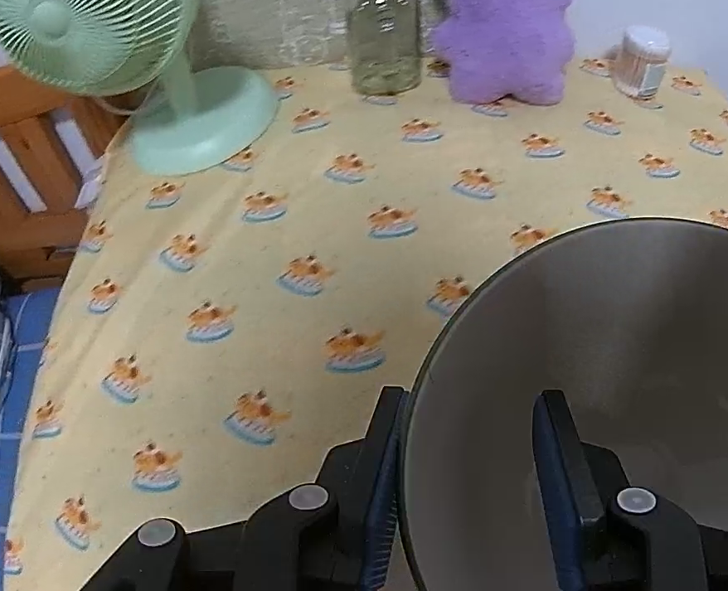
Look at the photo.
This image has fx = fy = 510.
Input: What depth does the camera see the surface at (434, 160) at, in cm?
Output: 44.4 centimetres from the camera.
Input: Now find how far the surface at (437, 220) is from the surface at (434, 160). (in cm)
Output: 7.3 centimetres or so.
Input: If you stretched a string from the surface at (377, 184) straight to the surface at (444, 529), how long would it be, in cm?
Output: Estimated: 36.7 centimetres.
